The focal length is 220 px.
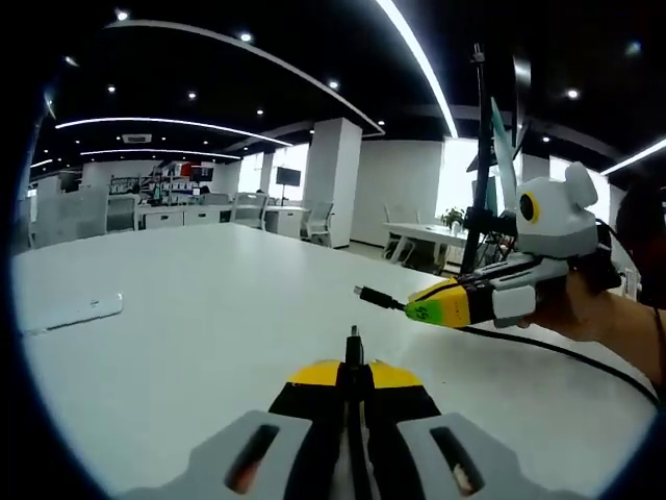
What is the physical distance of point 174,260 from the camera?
280 mm

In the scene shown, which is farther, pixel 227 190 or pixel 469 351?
pixel 227 190

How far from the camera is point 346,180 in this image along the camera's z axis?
3935mm

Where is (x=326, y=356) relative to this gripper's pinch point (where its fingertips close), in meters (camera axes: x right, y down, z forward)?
(-0.015, 0.022, 0.021)

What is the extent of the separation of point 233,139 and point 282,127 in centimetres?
160.4

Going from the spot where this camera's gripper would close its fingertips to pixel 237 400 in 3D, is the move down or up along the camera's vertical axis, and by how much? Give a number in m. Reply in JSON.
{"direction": "down", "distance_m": 0.029}

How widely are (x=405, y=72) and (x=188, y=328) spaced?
10.888 ft

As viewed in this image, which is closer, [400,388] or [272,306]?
[400,388]

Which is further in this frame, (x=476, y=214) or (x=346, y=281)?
(x=476, y=214)

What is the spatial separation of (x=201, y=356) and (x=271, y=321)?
75mm

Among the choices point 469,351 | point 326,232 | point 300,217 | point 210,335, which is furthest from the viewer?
point 326,232

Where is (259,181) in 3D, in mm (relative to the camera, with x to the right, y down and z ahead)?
(-2337, -1907, 5081)

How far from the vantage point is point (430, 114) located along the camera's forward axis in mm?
3155

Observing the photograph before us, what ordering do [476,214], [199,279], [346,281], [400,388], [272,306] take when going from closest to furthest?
[400,388] → [272,306] → [199,279] → [346,281] → [476,214]

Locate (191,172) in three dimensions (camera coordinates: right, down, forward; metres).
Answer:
(-3.366, -1.773, 3.512)

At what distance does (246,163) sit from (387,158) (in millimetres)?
3750

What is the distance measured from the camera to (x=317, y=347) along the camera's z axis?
155mm

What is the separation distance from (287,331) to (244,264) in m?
0.199

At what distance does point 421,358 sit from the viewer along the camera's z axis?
0.150 metres

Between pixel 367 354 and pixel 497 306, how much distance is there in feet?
0.327

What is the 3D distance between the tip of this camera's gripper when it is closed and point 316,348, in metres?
0.041

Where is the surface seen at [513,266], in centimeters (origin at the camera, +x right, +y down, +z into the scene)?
(13.3, 0.8, 14.3)

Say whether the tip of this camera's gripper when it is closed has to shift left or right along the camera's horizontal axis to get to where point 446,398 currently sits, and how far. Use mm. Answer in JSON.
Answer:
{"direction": "right", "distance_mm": 64}

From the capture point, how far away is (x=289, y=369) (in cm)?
12.6

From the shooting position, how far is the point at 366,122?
3.808 metres

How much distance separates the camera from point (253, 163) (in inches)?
199.09

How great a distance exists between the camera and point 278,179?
378.5cm
